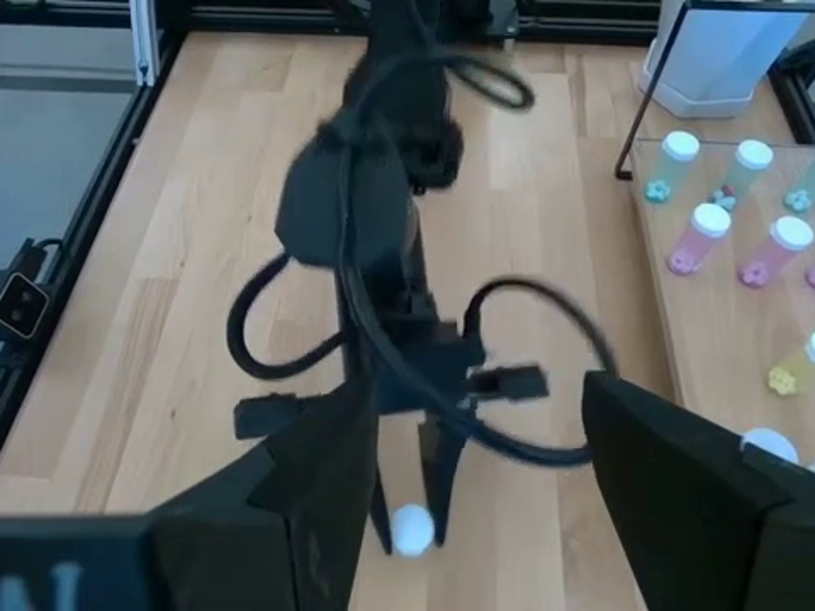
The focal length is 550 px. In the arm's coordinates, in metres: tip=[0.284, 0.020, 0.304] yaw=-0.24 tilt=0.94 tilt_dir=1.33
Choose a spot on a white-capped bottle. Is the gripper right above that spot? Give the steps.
White-capped bottle: at (415, 533)
Spot straight below the gripper: (444, 580)
Error right in the picture: about -0.019 m
Error up in the picture: about 0.018 m
Picture right, in the arm's axes = (cos(yaw), sin(yaw)) = (cos(-0.24), sin(-0.24)) = (0.971, -0.238)
Picture up, in the arm's axes = (-sin(yaw), cos(yaw)) = (0.238, 0.971)
Move = error right * picture right + error up * picture up = -0.019 * (0.971, -0.238) + 0.018 * (0.238, 0.971) = (-0.014, 0.022) m
New position = tip + move = (0.284, 0.020) + (-0.014, 0.022) = (0.270, 0.042) m
Distance to move = sqrt((-0.014)^2 + 0.022^2) = 0.026 m
Lined up (within 0.02 m)? 0.026 >= 0.02, so no
